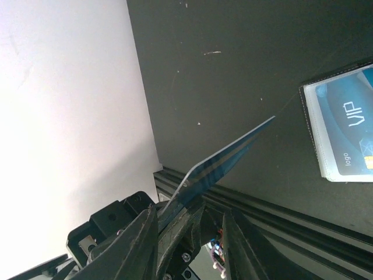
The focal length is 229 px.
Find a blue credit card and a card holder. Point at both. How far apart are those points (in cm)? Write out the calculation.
Blue credit card: pixel (347, 134), depth ~ 19.8 cm
Card holder: pixel (310, 124), depth ~ 23.4 cm
Difference in the image plane ~ 1.6 cm
Depth difference = 23.4 - 19.8 = 3.6 cm
Total distance = sqrt(difference in the image plane**2 + depth difference**2) = sqrt(1.6**2 + 3.6**2) = 3.9 cm
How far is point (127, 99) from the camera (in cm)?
67.2
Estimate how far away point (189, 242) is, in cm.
15.6
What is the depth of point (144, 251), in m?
0.078
